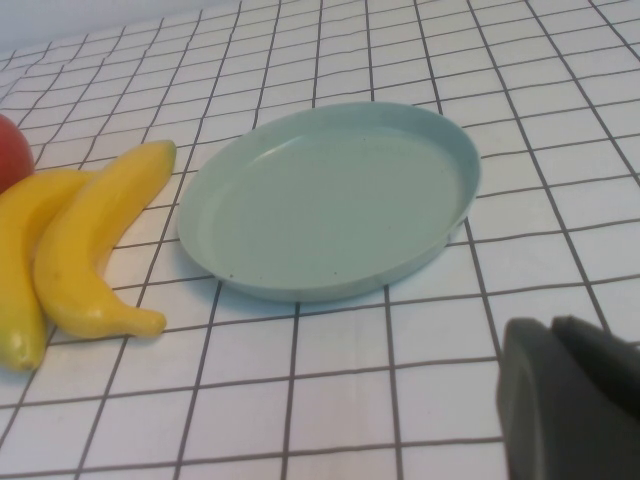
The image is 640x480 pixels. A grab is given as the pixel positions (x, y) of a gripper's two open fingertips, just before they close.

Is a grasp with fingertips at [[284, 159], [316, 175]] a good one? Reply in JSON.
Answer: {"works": false, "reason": "misses"}

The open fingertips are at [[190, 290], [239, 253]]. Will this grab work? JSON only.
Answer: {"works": true}

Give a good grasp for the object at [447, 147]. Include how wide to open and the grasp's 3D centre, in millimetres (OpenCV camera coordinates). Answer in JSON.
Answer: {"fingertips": [[411, 217], [505, 227]], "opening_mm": 56, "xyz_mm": [83, -18, 363]}

